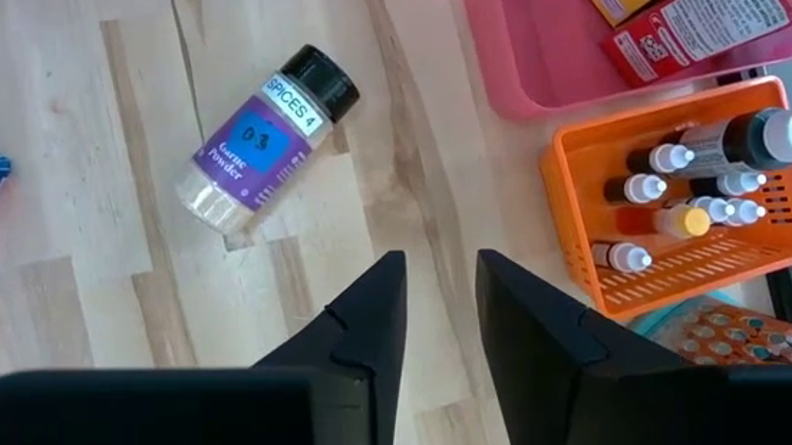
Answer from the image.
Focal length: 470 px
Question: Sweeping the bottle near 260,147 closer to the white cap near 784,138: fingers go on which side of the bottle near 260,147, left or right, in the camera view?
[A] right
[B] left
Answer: B

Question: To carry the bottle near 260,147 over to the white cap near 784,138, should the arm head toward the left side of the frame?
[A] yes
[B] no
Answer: B

